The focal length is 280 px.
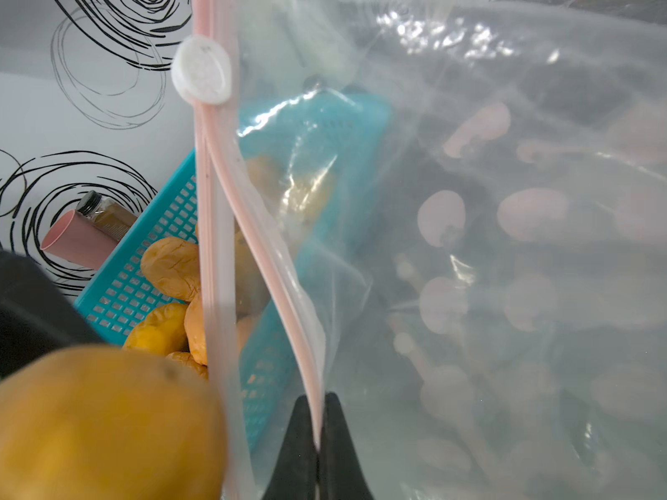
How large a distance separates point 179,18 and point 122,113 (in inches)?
9.35

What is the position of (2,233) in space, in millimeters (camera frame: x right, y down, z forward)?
(-597, -27, 464)

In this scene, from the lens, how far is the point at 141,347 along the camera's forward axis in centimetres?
27.3

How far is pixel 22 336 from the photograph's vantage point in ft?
0.311

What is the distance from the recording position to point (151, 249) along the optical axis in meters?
0.303

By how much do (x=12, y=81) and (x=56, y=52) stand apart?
3.34 inches

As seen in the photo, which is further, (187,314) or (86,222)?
(86,222)

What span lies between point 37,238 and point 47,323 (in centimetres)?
62.5

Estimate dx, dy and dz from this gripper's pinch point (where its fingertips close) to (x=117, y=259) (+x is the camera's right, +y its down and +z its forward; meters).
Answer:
(-0.251, -0.040, 0.221)

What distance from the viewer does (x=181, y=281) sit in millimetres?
308

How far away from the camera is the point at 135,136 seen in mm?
582

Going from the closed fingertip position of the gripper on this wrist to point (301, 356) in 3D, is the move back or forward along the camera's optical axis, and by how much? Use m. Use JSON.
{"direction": "back", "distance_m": 0.017}

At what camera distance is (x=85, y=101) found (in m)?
0.509

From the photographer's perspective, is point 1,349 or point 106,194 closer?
point 1,349

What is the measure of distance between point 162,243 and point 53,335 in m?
0.238

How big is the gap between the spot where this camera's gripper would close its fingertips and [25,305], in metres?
0.108

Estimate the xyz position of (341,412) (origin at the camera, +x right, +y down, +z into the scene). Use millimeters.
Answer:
(2, 45, 83)

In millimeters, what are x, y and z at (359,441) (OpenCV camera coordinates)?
(16, 116, 183)

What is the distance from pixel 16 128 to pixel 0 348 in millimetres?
594

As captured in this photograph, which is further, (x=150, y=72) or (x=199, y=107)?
(x=150, y=72)

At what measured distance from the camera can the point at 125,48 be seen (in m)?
0.537

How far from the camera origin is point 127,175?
58.7cm

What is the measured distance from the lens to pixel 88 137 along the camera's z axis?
52.4 centimetres

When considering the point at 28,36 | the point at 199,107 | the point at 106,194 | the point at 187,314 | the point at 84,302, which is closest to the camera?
the point at 199,107

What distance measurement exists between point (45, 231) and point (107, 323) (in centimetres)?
37.0

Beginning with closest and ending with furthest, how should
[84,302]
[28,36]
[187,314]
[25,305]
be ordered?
1. [25,305]
2. [187,314]
3. [84,302]
4. [28,36]
